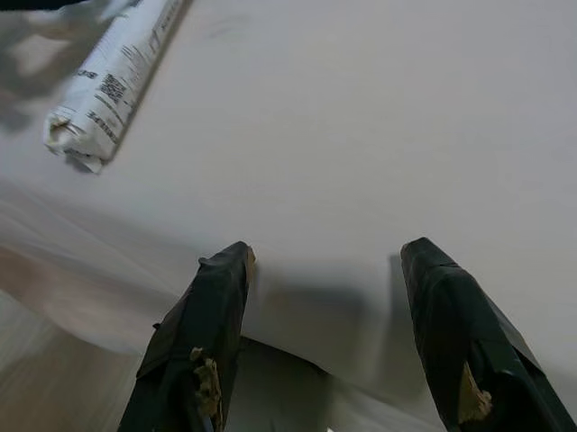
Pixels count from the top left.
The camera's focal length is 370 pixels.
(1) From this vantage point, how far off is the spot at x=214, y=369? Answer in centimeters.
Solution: The spot at x=214, y=369 sits about 6.5 cm away.
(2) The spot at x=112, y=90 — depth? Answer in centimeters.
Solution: Its depth is about 14.7 cm.
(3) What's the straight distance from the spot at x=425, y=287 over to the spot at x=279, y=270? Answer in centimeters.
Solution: Estimated: 4.6 cm.
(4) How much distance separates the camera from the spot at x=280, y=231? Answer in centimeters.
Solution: I'd say 11.7 cm.
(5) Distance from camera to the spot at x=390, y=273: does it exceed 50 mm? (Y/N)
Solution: Y
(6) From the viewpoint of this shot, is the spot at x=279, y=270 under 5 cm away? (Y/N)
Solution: N
